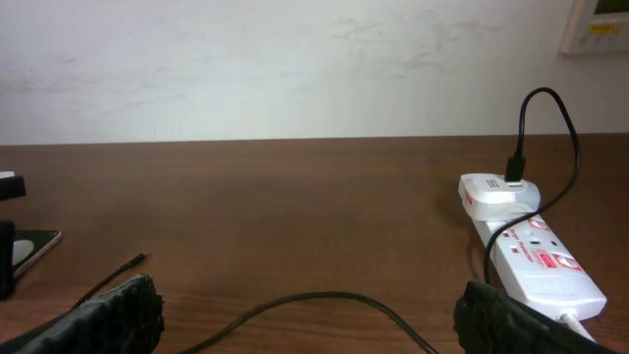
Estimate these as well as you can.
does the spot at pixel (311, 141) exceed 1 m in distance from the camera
no

